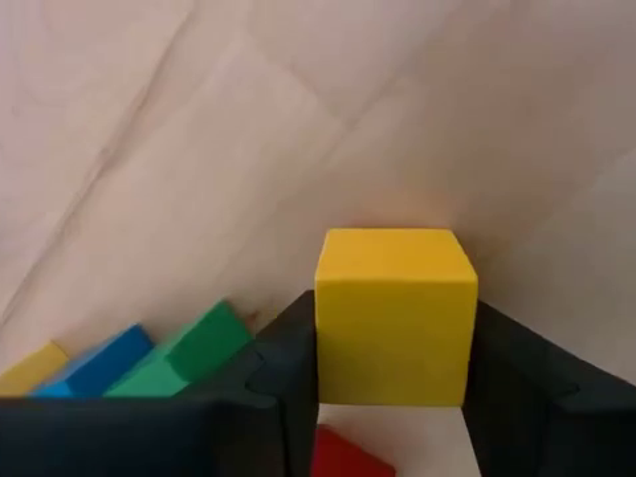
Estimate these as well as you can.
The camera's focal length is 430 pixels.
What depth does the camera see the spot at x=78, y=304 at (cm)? About 13.5 cm.
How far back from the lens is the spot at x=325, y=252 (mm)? Depth: 92 mm.
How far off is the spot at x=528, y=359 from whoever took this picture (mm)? 67 mm.
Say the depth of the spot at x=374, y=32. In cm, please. It's 9.1 cm away.
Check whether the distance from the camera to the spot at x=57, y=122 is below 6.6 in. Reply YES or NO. YES
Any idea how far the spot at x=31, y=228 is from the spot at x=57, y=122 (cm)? They're about 3.5 cm apart.
